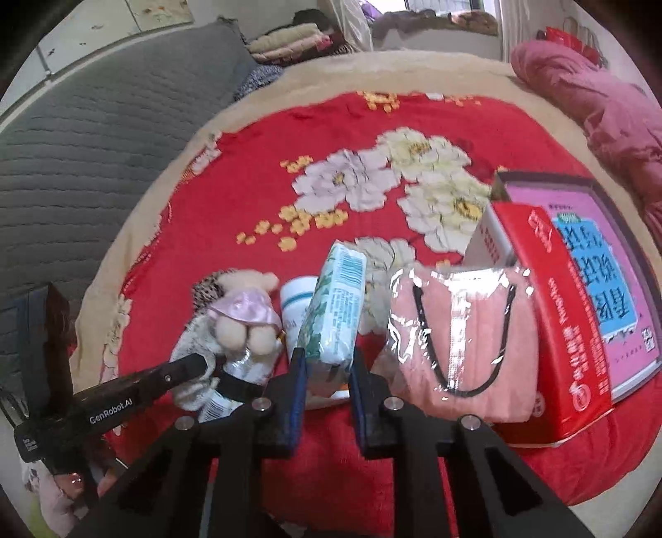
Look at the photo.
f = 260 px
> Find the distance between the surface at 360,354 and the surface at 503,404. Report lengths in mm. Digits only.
90
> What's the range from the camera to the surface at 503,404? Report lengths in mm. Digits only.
106
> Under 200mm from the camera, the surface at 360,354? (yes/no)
Yes.
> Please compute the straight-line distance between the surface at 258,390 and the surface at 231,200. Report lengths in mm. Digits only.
327
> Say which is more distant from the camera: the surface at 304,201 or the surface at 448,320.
surface at 304,201
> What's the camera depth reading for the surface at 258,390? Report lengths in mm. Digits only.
193
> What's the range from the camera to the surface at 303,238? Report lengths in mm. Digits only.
303
